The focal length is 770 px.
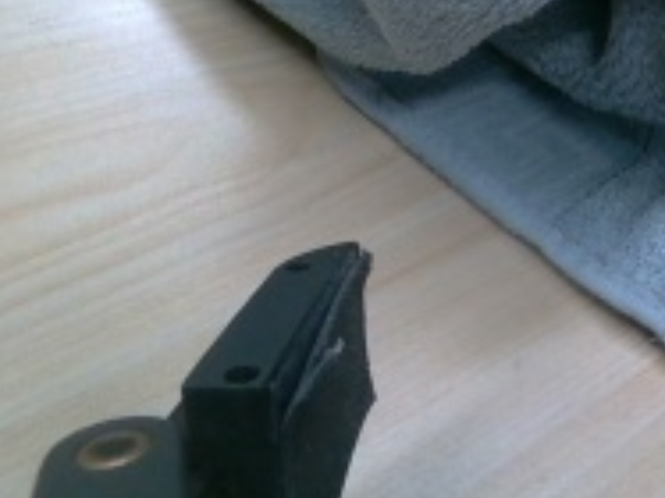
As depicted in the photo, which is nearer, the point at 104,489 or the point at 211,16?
the point at 104,489

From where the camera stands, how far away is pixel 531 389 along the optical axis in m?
0.16

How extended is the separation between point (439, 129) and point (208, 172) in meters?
0.06

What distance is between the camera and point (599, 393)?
0.16 metres

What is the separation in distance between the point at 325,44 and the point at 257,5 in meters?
0.04

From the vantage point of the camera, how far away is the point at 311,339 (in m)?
0.08

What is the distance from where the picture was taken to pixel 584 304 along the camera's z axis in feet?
0.57

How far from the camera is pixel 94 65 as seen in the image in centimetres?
21.3

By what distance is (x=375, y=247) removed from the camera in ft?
0.59

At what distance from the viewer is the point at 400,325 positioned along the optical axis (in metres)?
0.17

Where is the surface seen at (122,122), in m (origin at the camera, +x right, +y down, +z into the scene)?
(-0.049, -0.031, 0.201)

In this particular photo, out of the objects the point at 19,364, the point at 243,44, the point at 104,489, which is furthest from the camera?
the point at 243,44

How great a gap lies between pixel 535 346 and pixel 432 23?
7.2 centimetres

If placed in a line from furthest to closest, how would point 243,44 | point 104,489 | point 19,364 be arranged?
1. point 243,44
2. point 19,364
3. point 104,489

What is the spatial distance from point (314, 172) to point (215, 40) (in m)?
0.06

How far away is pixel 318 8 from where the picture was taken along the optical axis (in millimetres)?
196

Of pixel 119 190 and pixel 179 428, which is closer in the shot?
pixel 179 428

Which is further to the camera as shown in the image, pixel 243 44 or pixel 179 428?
pixel 243 44

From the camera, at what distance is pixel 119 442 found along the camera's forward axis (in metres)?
0.07

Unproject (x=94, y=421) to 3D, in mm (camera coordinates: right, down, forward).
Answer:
(-42, 32, 153)

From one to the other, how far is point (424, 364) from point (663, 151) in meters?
0.09

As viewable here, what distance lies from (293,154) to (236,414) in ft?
0.44

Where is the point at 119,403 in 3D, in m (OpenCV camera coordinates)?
(-0.038, 0.029, 0.155)
